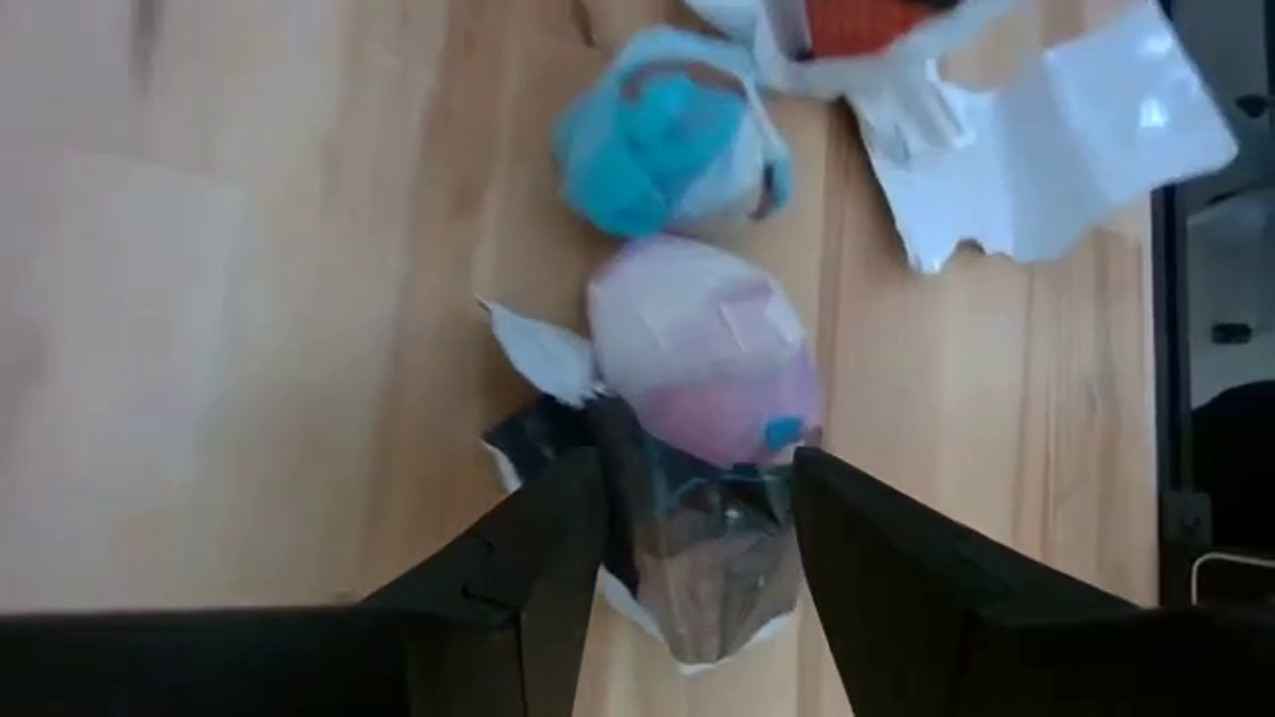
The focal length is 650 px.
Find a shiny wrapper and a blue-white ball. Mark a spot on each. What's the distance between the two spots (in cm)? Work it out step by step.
Shiny wrapper: pixel (706, 556), depth ≈ 11.3 cm
Blue-white ball: pixel (658, 140), depth ≈ 12.5 cm
Offset across the image ≈ 7.8 cm
Depth offset = 12.5 − 11.3 = 1.2 cm
Total distance = √(offset across the image² + depth offset²) = √(7.8² + 1.2²) = 7.9 cm
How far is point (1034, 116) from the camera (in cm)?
18.4
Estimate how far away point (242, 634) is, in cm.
3.4
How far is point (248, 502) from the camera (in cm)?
11.4
